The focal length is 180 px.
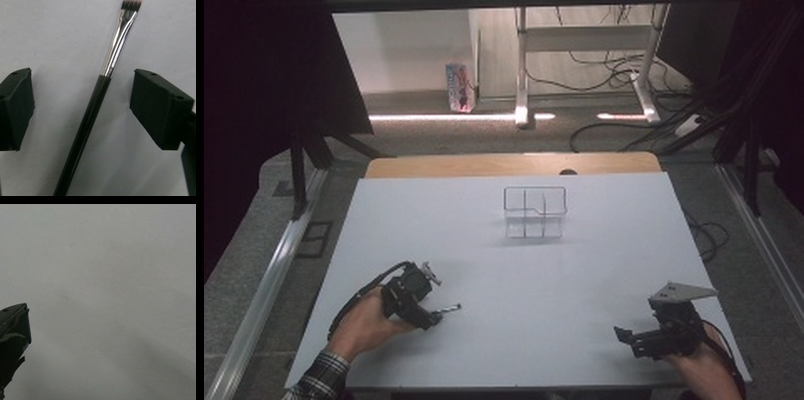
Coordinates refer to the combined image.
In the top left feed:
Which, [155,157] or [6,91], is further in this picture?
[155,157]

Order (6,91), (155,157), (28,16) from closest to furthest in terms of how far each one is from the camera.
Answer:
1. (6,91)
2. (28,16)
3. (155,157)

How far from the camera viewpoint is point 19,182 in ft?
0.351

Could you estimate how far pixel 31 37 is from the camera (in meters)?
0.101

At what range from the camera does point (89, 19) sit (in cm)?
10.5

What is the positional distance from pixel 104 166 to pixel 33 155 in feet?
0.151

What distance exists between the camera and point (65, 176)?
109 mm

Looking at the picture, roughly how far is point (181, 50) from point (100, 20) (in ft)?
0.176

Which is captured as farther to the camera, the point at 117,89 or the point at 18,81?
the point at 117,89

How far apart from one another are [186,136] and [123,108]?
4.2 cm

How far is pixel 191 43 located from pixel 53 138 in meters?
0.103

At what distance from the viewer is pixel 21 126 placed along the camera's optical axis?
0.077 meters

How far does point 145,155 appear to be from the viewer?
119 millimetres

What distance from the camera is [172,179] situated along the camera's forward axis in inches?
4.86

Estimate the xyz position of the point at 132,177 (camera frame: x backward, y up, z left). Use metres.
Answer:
(-0.119, -0.052, -0.022)

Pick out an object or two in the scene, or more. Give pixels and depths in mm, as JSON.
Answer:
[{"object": "thin brush", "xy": [91, 106], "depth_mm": 107}]

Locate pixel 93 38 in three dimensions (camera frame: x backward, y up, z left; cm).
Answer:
(-10.7, 3.6, 0.3)

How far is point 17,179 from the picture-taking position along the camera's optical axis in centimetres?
10.7
